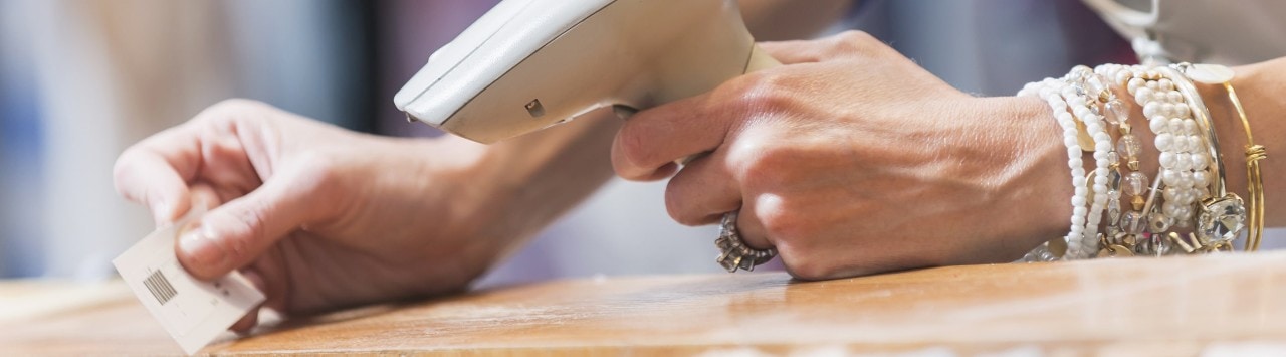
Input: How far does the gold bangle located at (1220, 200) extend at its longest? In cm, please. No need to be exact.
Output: 6 centimetres
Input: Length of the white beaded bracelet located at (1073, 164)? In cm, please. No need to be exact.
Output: 6 centimetres
